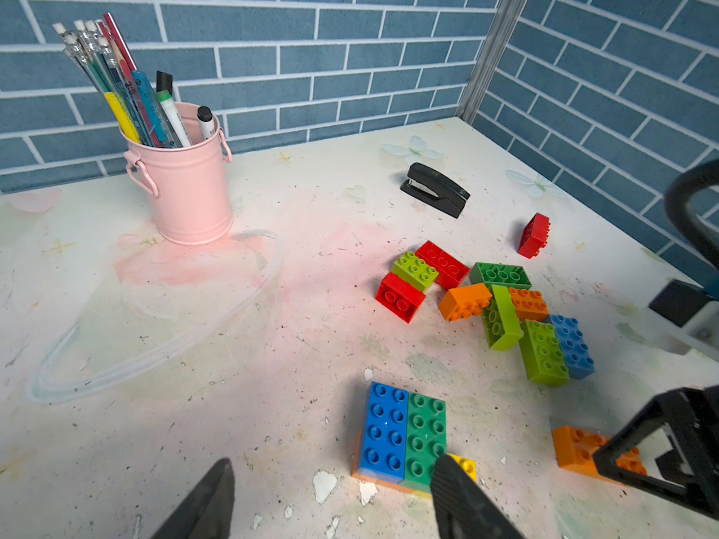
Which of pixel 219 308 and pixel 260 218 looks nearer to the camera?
pixel 219 308

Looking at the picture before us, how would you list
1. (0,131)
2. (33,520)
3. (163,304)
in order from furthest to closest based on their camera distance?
(0,131)
(163,304)
(33,520)

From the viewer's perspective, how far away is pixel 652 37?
1.713 ft

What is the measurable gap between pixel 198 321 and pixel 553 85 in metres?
0.740

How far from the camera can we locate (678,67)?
1.670 ft

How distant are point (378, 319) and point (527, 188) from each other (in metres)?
0.428

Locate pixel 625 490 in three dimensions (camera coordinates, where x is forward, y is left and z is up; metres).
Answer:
(0.283, -0.238, -0.186)

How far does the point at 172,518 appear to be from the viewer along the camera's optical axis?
0.062m

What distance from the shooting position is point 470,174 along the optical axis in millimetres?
588

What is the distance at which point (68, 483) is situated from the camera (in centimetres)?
19.7

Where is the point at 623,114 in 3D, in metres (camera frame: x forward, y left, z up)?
(0.568, -0.442, 0.244)

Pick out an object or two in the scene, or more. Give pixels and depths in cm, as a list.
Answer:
- single orange brick (579,448): 27.4 cm

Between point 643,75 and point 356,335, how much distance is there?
2.002 ft

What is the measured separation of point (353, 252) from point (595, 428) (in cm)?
30.8

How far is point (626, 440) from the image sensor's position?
9.15 inches

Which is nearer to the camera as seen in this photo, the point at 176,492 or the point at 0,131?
the point at 176,492

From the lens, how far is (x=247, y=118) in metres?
0.498

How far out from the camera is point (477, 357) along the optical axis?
338mm
